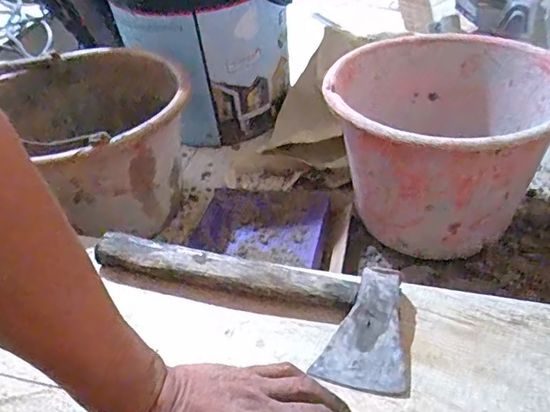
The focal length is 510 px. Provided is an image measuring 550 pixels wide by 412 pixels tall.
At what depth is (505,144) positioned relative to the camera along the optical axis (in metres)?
0.472

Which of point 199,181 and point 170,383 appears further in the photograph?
point 199,181

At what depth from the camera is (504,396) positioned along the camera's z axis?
393 millimetres

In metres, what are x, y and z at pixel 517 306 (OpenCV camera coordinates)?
(0.219, 0.090, 0.455)

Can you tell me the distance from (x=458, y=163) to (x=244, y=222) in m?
0.285

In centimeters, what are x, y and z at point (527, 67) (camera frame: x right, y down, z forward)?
(31.3, -17.1, 63.7)

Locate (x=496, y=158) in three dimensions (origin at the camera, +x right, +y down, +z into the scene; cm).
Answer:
(20.7, -4.5, 47.7)

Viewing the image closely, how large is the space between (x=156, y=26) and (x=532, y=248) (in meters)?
0.591

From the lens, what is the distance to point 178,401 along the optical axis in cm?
37.1

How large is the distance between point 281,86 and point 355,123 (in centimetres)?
39.7

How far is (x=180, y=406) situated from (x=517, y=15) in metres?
0.980

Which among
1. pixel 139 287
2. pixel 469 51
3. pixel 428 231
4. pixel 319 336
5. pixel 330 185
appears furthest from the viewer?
pixel 330 185

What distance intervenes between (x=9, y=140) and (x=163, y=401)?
21.1 cm

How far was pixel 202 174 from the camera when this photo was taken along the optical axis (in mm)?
825

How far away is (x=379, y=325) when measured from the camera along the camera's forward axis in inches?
16.98

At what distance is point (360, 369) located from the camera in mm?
417

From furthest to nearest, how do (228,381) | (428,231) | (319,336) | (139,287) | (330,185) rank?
(330,185), (428,231), (139,287), (319,336), (228,381)

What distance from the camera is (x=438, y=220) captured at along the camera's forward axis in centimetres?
57.7

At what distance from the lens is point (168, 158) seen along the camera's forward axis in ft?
2.282

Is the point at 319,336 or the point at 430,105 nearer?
the point at 319,336

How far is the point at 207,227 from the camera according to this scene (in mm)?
700

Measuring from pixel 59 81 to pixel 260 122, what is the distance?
0.311 metres

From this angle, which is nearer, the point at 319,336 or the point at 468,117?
the point at 319,336
